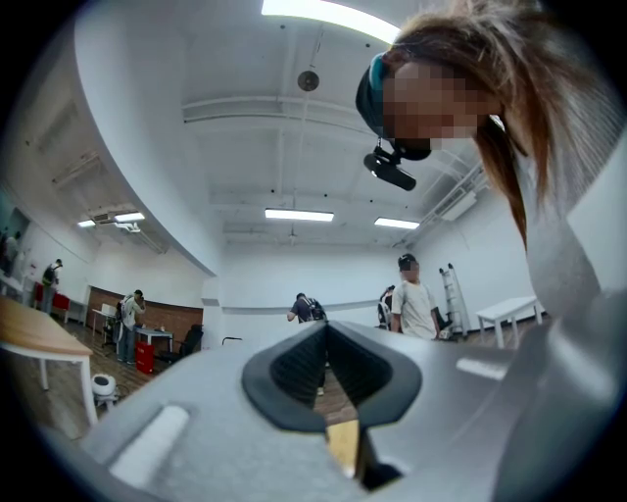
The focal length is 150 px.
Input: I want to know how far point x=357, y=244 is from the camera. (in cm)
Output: 386 centimetres.
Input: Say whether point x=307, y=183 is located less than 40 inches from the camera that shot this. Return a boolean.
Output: False
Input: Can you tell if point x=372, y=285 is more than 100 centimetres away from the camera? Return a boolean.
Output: True
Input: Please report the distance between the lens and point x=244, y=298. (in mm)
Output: 2657 millimetres.
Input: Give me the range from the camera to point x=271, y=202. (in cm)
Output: 259 centimetres.
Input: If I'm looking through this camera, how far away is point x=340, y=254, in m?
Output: 3.60 metres.
